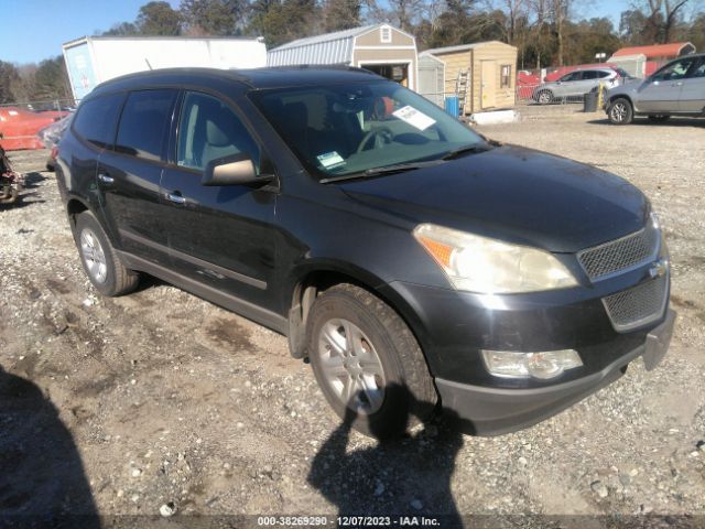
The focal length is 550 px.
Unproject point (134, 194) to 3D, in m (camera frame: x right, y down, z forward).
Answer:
(-1.57, -0.51, 4.02)

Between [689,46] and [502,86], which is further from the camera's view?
[689,46]

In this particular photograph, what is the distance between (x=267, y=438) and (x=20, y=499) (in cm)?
121

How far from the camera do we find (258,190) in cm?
309

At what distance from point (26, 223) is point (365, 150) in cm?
673

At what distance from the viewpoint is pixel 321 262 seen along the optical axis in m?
2.77

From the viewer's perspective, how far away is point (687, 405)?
3.04 meters

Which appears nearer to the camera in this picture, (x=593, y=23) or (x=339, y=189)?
(x=339, y=189)

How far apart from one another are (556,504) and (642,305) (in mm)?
980

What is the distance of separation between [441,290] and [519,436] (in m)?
1.10

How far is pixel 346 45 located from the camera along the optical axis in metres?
20.9

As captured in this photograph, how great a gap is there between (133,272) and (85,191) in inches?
31.1

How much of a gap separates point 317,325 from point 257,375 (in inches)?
36.1

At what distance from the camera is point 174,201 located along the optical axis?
363cm

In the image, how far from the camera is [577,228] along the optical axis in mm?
2467

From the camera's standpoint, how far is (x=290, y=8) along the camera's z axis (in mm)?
57562

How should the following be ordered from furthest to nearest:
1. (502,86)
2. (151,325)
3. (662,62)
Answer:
(662,62), (502,86), (151,325)

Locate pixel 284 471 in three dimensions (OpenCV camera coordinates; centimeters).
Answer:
(-34, 103, 278)

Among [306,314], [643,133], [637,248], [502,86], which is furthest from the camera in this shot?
[502,86]

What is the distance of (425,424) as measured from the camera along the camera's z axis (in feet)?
10.00

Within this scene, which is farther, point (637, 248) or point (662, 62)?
point (662, 62)

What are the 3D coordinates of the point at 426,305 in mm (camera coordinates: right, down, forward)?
(321, 178, 2395)

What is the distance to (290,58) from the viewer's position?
2369cm
